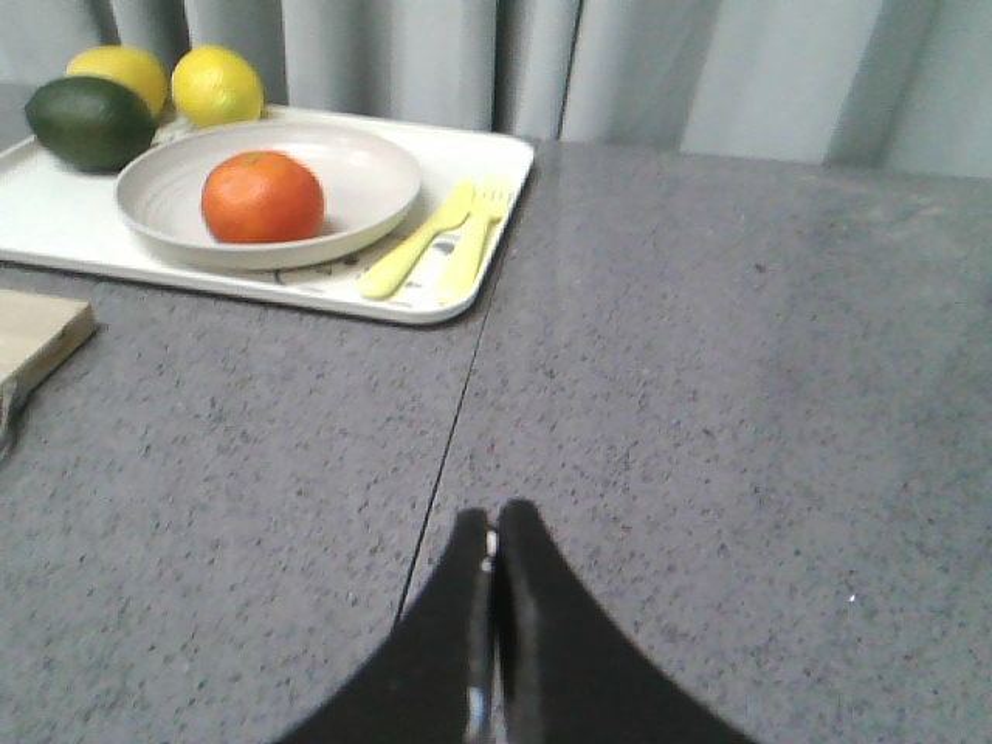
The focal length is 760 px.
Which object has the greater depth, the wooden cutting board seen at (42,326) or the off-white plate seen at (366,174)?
the off-white plate

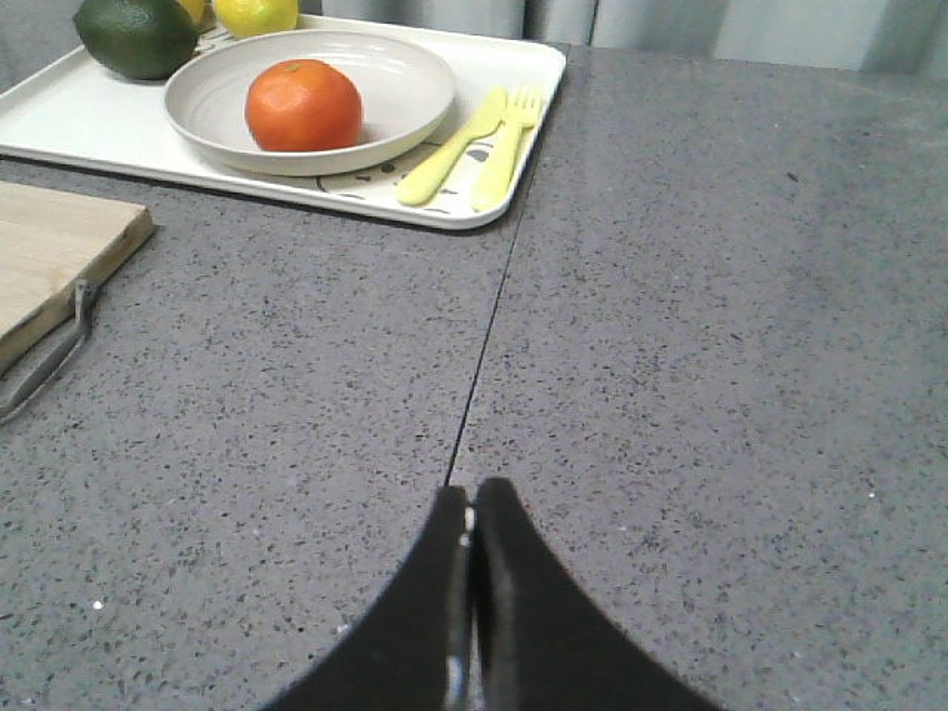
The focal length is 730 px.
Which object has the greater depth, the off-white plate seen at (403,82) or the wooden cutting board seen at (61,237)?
the off-white plate

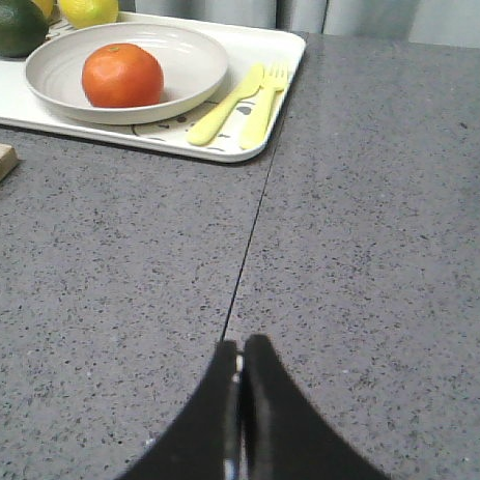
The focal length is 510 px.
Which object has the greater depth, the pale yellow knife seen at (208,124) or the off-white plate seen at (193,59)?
the off-white plate

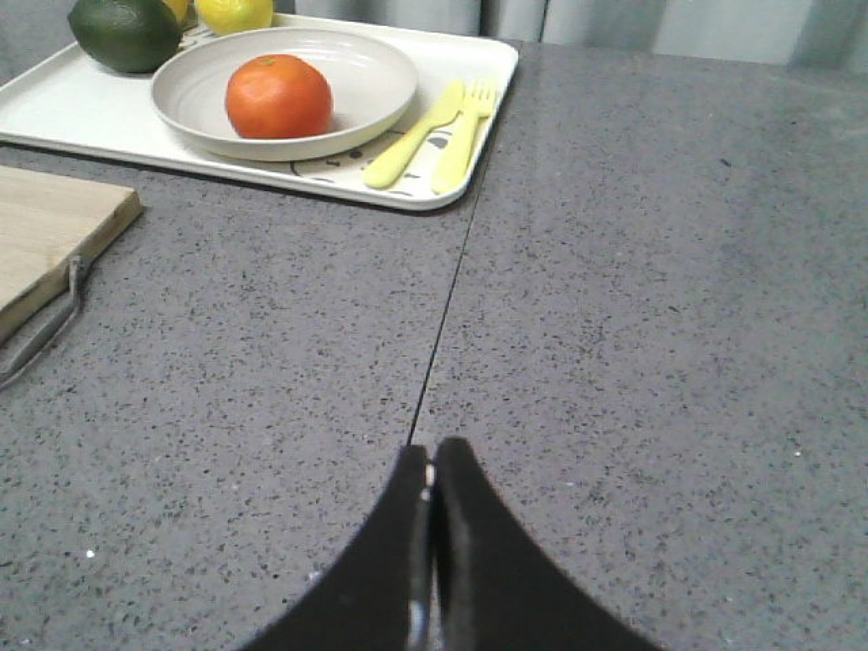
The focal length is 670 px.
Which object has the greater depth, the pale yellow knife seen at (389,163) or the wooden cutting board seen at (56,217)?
the pale yellow knife

